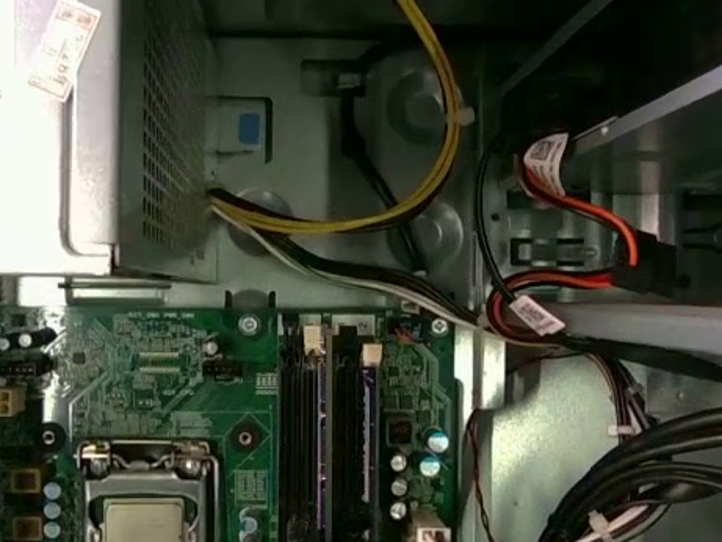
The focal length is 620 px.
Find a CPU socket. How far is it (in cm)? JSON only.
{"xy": [149, 487], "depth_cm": 23.2}
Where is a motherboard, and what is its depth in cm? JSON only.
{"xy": [41, 467], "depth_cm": 23.2}
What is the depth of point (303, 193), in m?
0.248
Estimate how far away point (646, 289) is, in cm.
16.1
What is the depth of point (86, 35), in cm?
9.5
